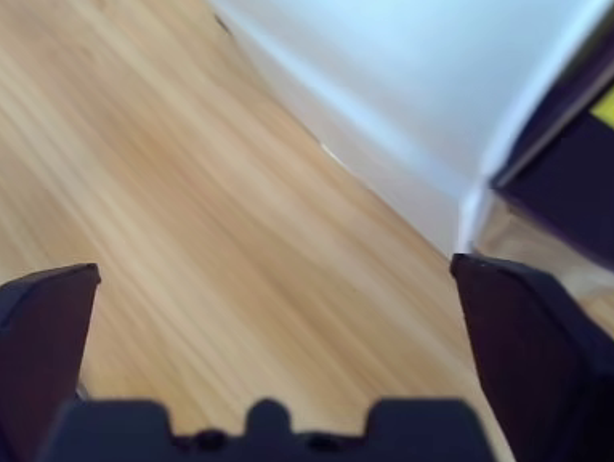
> please estimate depth for the point at (233, 196)
[A] 14.2 inches
[B] 29.0 inches
[C] 59.2 inches
[A]
> Which sits further from the lens, the point at (226, 422) or the point at (148, 87)?
[A] the point at (148, 87)
[B] the point at (226, 422)
[A]
> how about the point at (428, 355), is it farther than 6 inches from the camera
[A] No
[B] Yes
[B]
> In terms of distance from the camera, does the point at (298, 156) exceed the point at (459, 124)?
[A] Yes
[B] No
[A]
> Camera distance of the point at (92, 392)?
[A] 6.4 inches
[B] 14.1 inches
[C] 4.3 inches
[D] 9.5 inches
[B]
